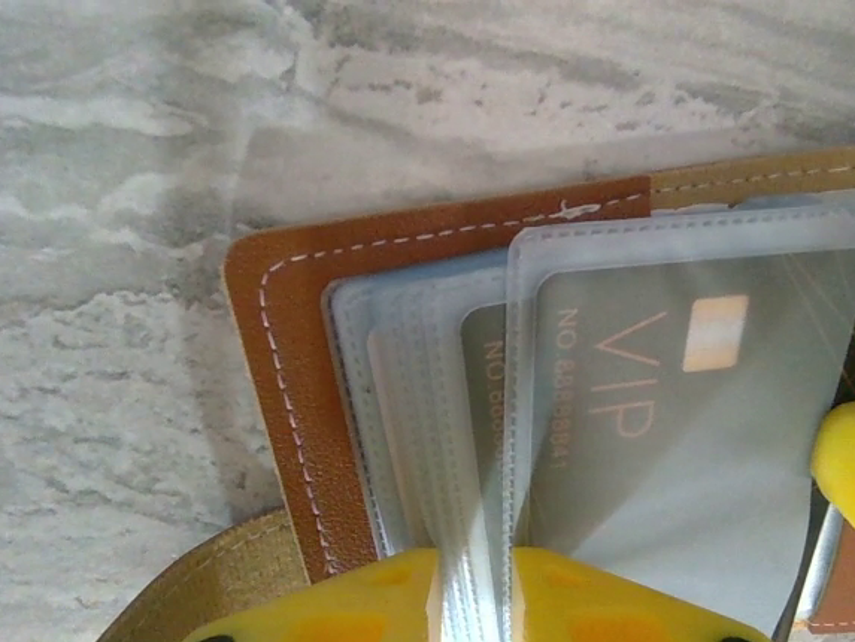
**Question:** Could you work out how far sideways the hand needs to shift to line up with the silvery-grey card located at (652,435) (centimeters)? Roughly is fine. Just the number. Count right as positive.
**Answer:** +3

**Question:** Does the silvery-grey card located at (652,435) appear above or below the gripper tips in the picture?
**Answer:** above

